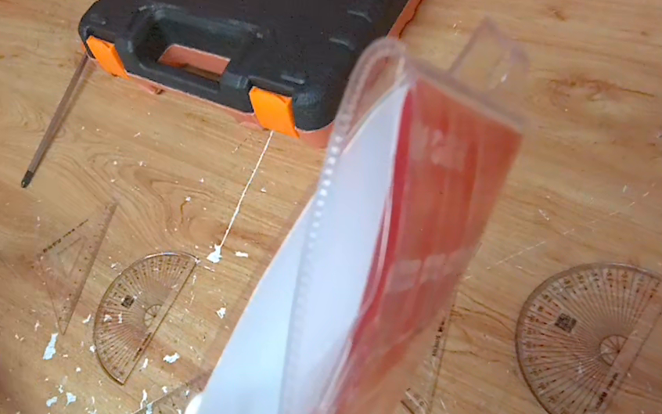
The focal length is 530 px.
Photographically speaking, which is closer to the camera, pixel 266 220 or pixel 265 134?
pixel 266 220

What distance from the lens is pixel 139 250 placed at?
39.1cm

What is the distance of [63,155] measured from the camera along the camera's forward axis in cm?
46.0

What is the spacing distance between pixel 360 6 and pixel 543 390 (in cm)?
26.7

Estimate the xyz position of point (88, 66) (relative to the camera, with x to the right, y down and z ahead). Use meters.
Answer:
(-0.251, -0.135, 0.519)

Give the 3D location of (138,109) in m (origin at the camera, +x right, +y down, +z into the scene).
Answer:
(-0.181, -0.084, 0.473)

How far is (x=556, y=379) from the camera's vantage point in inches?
11.94

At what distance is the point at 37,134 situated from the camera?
0.482 meters

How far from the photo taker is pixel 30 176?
1.484 feet

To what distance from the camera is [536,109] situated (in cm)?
39.8

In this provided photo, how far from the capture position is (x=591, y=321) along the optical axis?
317mm

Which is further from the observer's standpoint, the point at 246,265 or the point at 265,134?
the point at 265,134

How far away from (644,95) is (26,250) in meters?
0.471

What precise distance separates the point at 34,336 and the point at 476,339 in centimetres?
31.5

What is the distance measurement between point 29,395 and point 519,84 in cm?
40.9

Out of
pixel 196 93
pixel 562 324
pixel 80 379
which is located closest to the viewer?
pixel 562 324

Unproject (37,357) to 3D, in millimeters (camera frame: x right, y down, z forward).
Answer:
(-220, 105, 357)

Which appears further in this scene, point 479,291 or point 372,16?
point 372,16

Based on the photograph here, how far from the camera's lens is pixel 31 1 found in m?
0.606

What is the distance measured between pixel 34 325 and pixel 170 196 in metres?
0.142

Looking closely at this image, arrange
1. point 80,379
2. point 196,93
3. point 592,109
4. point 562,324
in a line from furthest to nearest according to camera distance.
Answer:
1. point 196,93
2. point 592,109
3. point 80,379
4. point 562,324

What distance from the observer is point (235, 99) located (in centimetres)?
39.9

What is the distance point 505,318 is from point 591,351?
45 mm
